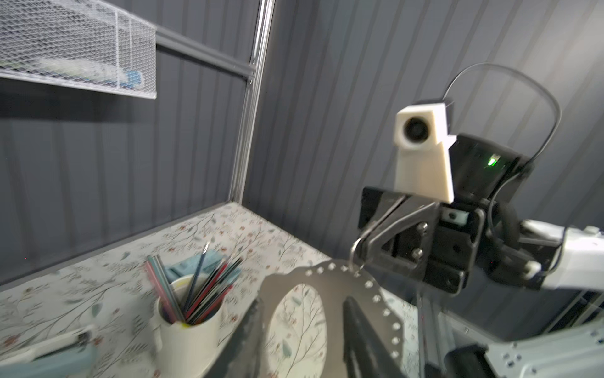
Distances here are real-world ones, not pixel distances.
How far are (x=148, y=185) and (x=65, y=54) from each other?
33.6 cm

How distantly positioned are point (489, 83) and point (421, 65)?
0.15m

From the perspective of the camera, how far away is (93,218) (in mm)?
480

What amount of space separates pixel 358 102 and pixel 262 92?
341mm

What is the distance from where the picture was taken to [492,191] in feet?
0.74

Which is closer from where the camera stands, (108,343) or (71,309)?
(108,343)

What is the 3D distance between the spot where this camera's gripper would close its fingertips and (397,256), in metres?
0.12

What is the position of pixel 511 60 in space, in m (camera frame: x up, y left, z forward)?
(0.263, -0.457, 0.462)

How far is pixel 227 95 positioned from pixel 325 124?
0.33 m

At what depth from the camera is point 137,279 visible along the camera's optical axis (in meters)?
0.45

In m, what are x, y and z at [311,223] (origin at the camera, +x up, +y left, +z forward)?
(-0.115, -0.035, 0.767)

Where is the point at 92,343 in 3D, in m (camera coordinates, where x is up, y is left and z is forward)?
(-0.220, 0.320, 0.322)

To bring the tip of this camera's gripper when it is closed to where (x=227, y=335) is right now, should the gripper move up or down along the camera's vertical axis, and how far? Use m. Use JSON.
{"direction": "down", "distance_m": 0.211}

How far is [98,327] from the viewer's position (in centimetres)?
35.9

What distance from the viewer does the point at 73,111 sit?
1.278 feet

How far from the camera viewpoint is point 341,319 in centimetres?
13.6

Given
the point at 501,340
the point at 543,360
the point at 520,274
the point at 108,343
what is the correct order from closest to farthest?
the point at 520,274, the point at 543,360, the point at 108,343, the point at 501,340

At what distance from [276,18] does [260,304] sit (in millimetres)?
806

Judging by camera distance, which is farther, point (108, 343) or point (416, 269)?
point (108, 343)

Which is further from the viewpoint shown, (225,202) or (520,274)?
(225,202)

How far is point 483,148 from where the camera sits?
0.22 metres

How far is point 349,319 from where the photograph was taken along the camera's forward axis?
80mm

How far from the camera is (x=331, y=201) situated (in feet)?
2.35

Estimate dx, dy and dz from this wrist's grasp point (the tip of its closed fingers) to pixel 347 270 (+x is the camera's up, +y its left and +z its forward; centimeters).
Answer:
(0.0, -3.1, 4.7)

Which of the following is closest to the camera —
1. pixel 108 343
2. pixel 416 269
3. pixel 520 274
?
pixel 416 269

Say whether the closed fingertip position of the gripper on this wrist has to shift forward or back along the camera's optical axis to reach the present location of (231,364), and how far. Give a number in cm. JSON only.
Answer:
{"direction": "back", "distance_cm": 3.3}

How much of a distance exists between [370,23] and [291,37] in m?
0.24
